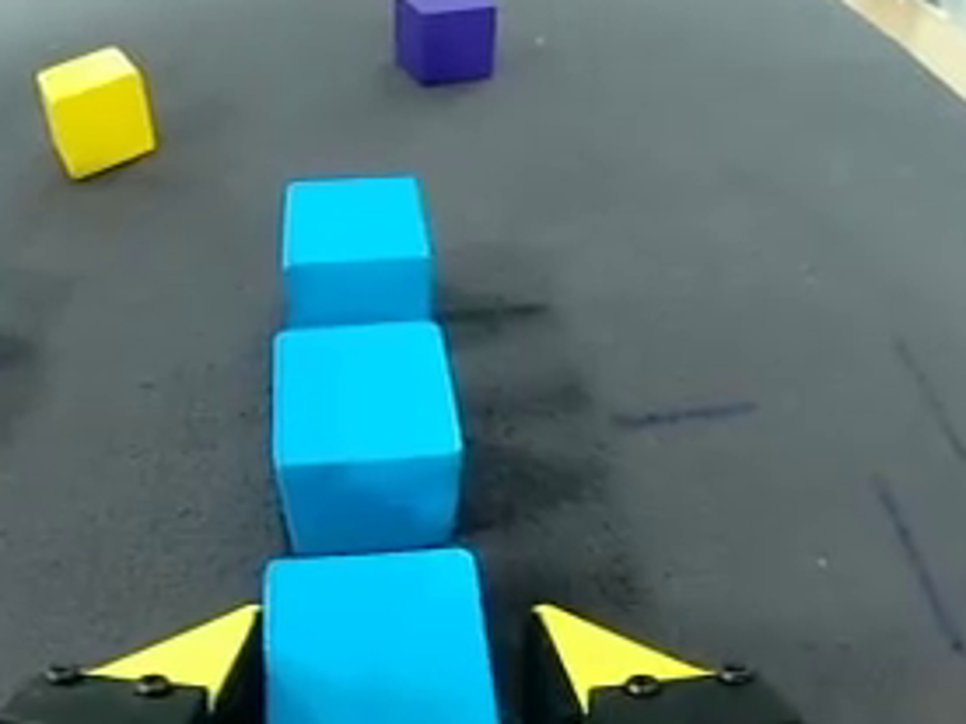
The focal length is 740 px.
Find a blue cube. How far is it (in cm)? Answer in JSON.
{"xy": [369, 445], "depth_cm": 11.6}
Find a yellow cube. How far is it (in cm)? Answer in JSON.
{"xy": [96, 96], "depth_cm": 20.7}
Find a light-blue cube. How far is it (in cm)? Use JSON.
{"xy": [376, 638], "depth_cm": 9.3}
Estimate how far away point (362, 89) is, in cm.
26.2
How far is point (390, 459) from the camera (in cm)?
11.5
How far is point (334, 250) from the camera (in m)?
0.149
